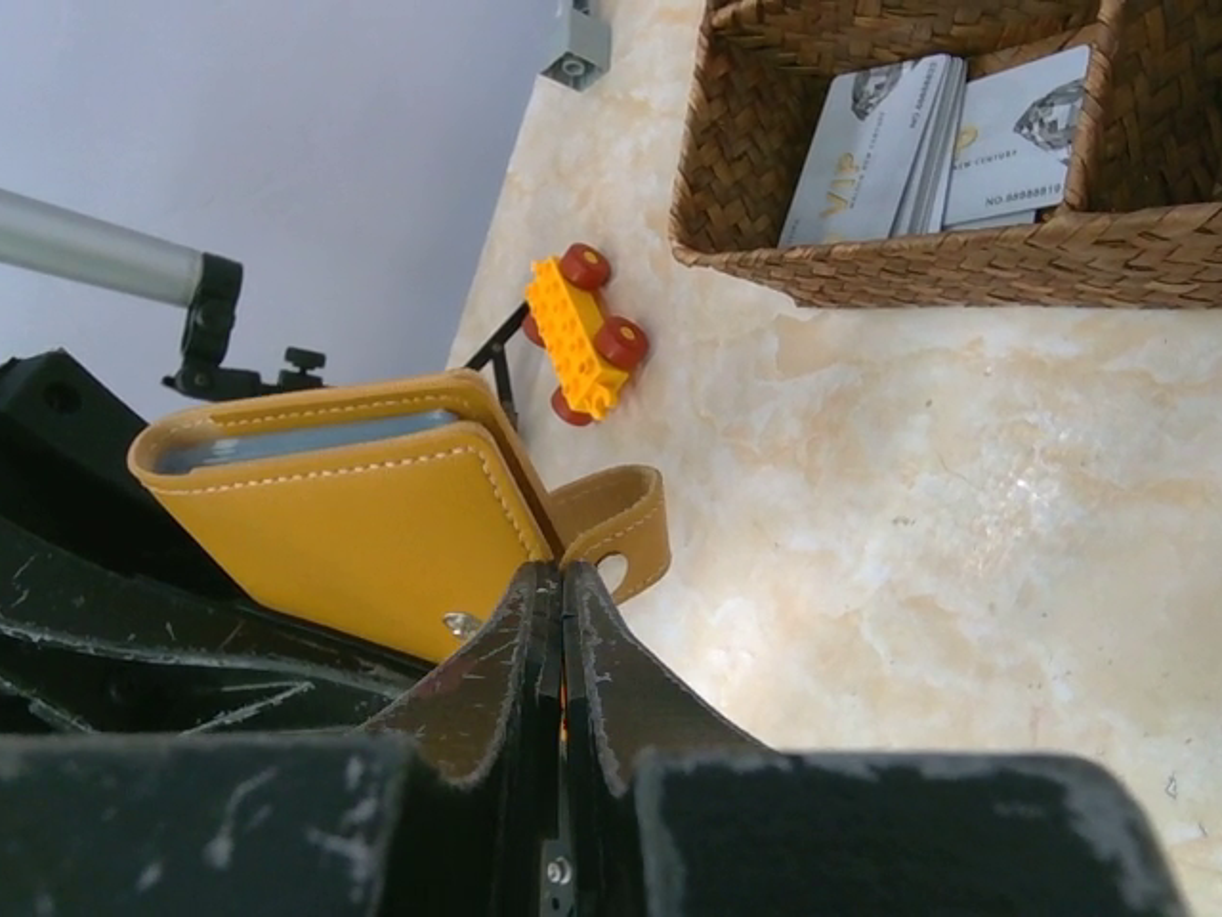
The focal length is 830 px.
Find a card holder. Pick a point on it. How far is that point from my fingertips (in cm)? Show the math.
Where the fingertips would meet: at (560, 578), depth ≈ 14.9 cm
Card holder: at (371, 535), depth ≈ 15.3 cm
Forward = object depth − fingertip depth = 15.3 − 14.9 = 0.4 cm
Right of the fingertips ≈ -3.5 cm
Down from the fingertips ≈ -0.7 cm
Total distance = √(forward² + right² + down²) = √(0.4² + (-3.5)² + (-0.7)²) = 3.6 cm
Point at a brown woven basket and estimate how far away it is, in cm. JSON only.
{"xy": [1221, 75], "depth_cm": 22.6}
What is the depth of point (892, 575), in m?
0.308
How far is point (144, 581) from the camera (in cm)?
17.5
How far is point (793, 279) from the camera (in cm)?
29.6
